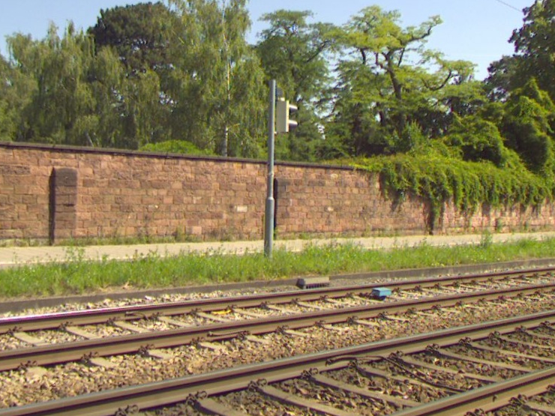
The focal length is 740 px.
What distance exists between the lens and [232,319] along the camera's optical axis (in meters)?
9.04

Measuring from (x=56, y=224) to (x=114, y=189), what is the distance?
173cm

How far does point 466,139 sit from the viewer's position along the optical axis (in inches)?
1217

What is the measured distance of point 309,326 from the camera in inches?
344

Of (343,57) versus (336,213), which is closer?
(336,213)

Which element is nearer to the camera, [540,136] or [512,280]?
[512,280]

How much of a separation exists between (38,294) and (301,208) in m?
12.9

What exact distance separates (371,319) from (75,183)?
8.43 metres

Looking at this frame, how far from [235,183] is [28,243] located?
20.2 ft

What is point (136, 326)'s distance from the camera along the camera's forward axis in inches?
327

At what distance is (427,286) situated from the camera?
43.4ft

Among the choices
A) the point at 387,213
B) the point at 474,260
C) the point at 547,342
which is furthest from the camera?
the point at 387,213

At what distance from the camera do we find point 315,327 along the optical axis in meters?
8.66

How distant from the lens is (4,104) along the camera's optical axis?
2429 inches

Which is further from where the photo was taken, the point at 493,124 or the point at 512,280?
the point at 493,124

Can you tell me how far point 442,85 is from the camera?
48.7 m

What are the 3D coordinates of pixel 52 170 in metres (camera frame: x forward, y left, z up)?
(15.37, 4.78, 0.77)

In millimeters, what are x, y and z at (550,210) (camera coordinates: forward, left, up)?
(34111, -11666, -111)

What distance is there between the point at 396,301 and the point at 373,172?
1385cm

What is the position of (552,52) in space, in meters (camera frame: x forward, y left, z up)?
(57.02, -19.69, 10.90)

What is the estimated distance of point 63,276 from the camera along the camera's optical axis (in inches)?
373

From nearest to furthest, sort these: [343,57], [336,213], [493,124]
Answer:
1. [336,213]
2. [493,124]
3. [343,57]

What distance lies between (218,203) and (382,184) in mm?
7095
